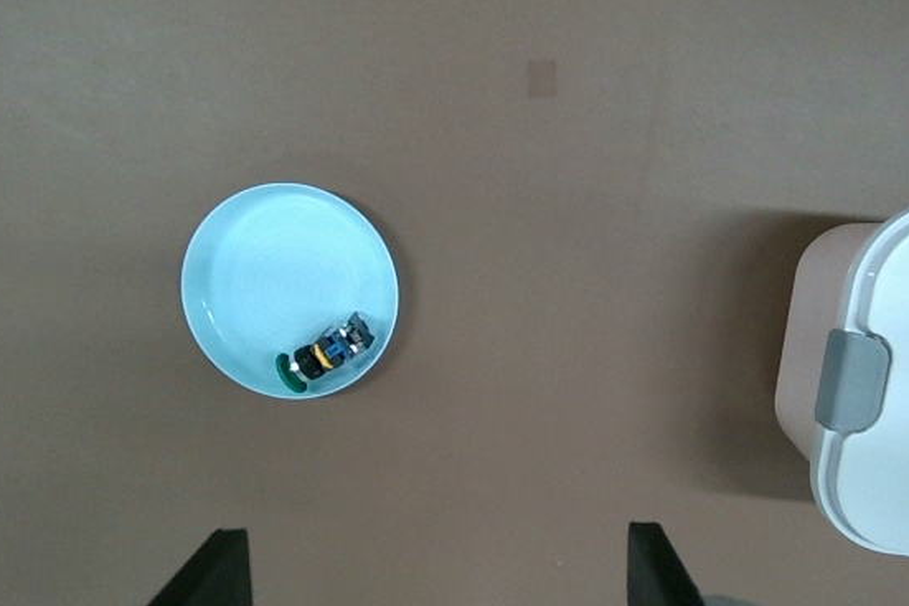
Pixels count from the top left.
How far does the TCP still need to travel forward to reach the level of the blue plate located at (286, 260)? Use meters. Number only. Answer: 0.390
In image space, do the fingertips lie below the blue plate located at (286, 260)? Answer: yes
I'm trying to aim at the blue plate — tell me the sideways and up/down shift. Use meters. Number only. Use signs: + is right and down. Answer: [-0.160, -0.059]
